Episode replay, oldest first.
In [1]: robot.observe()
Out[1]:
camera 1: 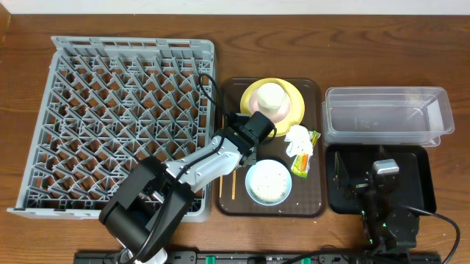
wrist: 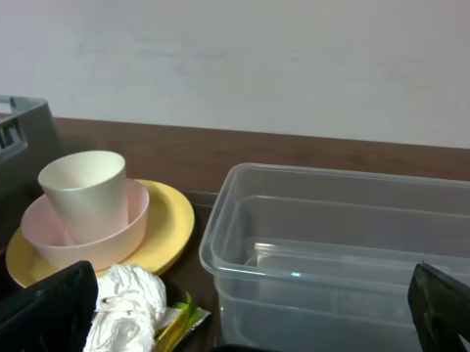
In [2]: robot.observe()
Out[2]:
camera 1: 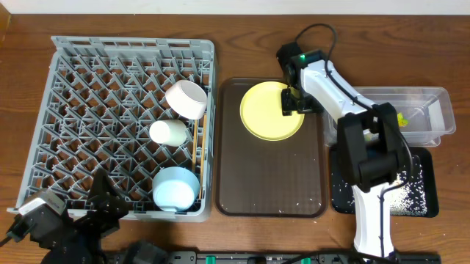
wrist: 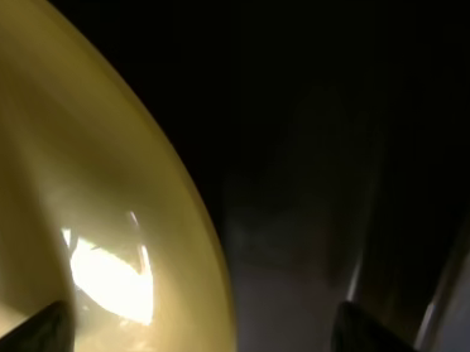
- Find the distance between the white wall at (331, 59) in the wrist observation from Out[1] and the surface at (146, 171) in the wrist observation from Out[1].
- 35.4 centimetres
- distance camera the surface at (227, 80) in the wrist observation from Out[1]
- Roughly 57.8 centimetres from the viewpoint.
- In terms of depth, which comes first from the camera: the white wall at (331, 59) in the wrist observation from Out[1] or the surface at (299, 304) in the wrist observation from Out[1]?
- I'd say the surface at (299, 304) in the wrist observation from Out[1].
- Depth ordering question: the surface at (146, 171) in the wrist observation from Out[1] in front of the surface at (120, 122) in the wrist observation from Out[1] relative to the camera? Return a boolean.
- True
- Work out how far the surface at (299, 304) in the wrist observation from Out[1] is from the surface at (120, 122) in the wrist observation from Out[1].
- I'd say 56.7 centimetres.
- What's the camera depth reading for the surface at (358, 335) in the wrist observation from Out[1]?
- It's about 20.7 centimetres away.
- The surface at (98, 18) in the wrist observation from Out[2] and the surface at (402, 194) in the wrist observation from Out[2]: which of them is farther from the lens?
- Looks like the surface at (402, 194) in the wrist observation from Out[2].
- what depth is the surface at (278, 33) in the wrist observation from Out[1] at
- Depth: 52.3 centimetres.
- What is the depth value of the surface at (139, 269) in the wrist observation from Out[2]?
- About 8.9 centimetres from the camera.
